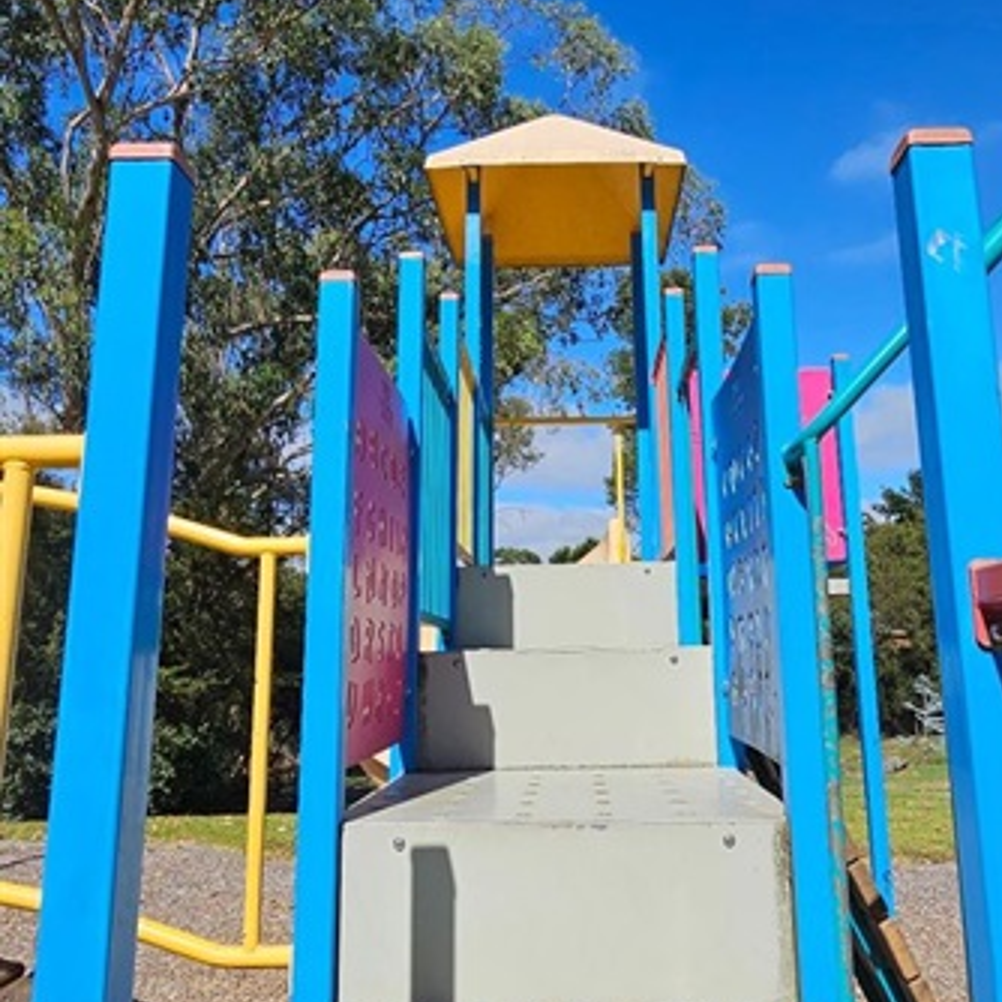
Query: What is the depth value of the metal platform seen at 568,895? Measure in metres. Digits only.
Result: 2.45
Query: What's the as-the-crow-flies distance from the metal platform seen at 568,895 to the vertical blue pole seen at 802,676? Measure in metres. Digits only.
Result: 0.60
